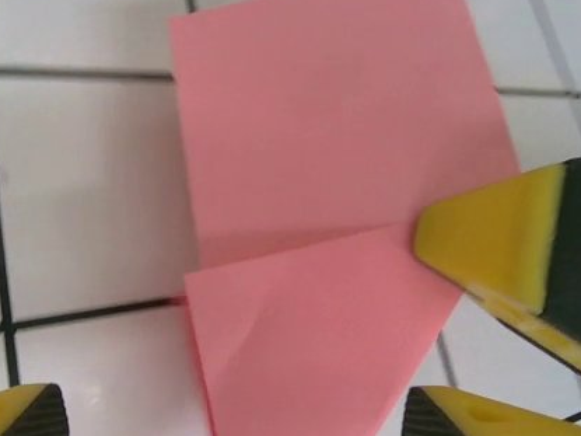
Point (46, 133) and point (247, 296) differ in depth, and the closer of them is point (247, 296).
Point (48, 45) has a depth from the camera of 22.0 cm.
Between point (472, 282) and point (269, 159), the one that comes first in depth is point (472, 282).
